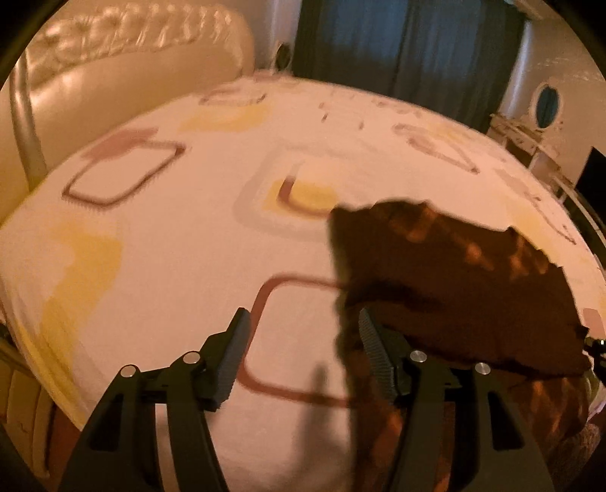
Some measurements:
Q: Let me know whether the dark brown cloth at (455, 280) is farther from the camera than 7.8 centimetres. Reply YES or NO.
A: YES
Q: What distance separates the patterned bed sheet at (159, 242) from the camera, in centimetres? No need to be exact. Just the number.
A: 19
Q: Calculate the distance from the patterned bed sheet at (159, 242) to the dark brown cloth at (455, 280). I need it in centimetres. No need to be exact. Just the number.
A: 28
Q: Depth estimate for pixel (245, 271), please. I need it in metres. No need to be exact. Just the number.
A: 0.18
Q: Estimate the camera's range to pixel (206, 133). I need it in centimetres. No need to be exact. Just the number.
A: 39
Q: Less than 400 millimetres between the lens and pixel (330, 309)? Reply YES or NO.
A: YES
